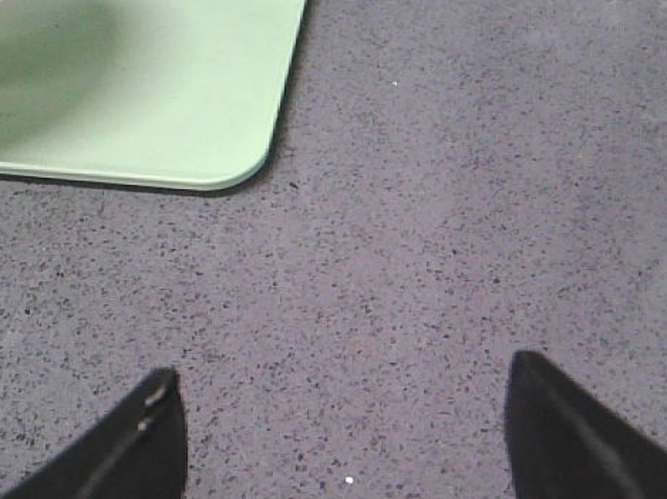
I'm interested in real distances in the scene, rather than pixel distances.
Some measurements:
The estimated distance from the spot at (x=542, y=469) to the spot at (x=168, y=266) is 28.8 centimeters.
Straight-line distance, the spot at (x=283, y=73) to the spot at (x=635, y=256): 23.5 centimeters.
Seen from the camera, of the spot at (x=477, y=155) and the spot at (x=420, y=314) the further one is the spot at (x=477, y=155).
